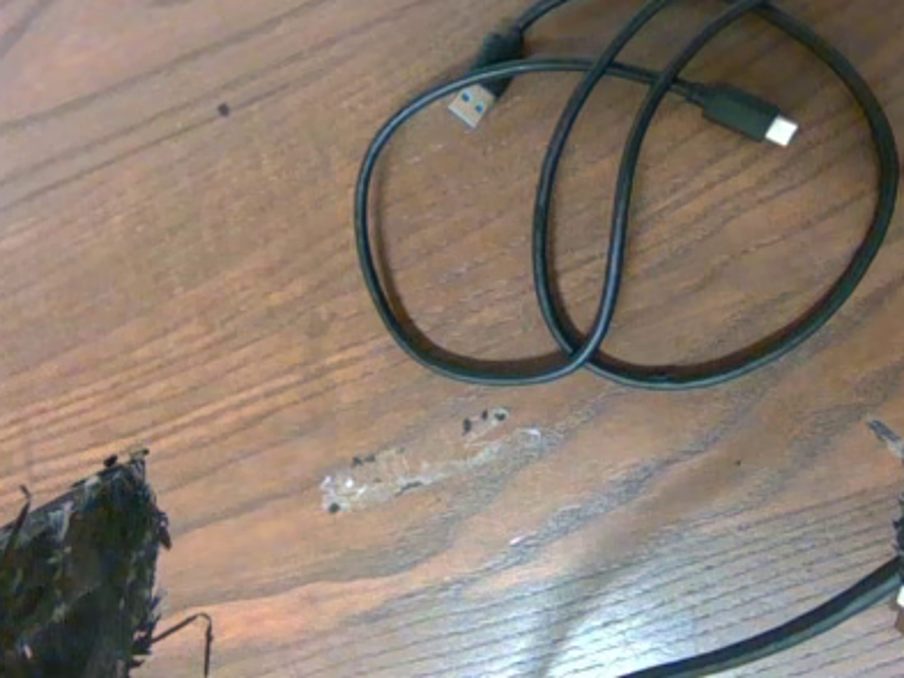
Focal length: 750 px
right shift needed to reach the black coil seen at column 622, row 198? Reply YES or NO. YES
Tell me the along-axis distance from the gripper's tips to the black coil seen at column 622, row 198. 150 mm
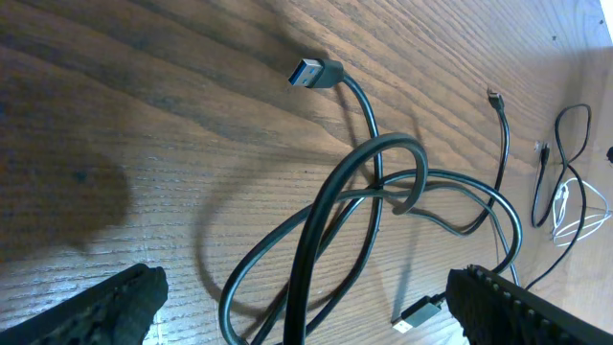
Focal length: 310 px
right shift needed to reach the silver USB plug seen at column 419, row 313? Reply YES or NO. YES
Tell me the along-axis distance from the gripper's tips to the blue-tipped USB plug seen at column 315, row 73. 83 mm
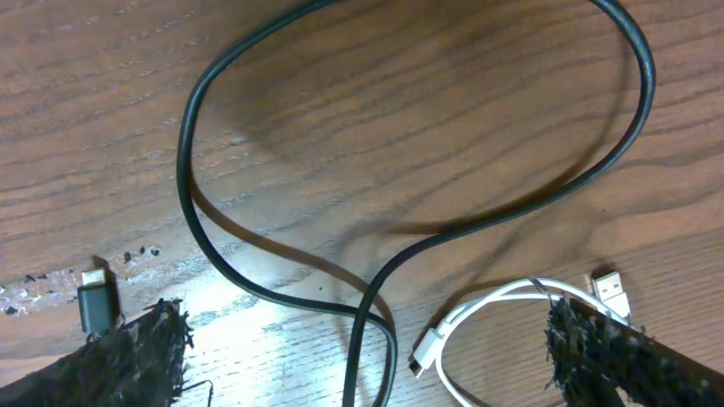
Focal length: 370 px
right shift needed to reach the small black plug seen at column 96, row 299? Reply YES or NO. NO
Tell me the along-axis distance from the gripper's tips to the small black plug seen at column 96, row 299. 55 mm
